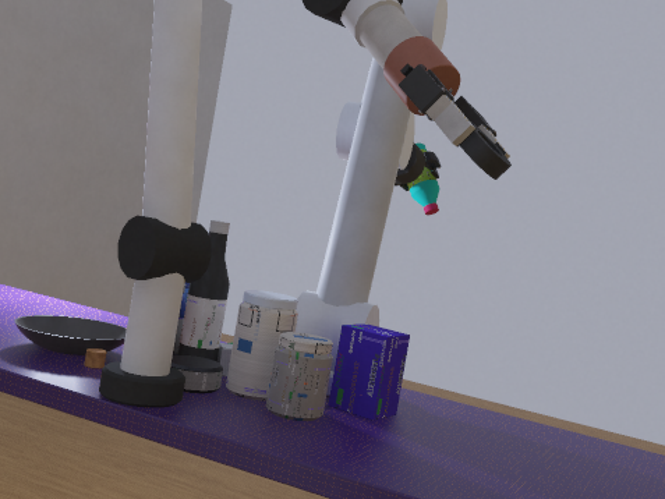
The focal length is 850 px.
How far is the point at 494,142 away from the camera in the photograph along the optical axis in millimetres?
819

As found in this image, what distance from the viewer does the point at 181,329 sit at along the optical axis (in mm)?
1308

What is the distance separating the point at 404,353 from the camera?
1.225 metres

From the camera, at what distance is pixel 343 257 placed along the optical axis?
1.320m

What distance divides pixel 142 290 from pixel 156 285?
19 mm

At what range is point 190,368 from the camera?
1168 millimetres

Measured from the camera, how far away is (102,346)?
126.9 centimetres

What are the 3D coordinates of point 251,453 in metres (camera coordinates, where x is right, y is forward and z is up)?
(-0.091, 0.971, -0.231)

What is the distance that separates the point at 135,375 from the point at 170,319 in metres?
0.080

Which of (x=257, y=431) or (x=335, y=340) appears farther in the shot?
(x=335, y=340)

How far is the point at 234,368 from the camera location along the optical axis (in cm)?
119.5

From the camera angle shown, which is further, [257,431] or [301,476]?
[257,431]

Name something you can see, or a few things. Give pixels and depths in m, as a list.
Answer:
- box (368, 371): 1.188 m
- jar (300, 377): 1.106 m

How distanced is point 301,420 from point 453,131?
1.661 ft

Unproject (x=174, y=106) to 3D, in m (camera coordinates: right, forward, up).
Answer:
(-0.199, 1.081, 0.181)

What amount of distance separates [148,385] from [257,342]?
0.177m

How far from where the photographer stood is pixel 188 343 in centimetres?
128.8

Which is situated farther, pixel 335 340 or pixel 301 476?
pixel 335 340
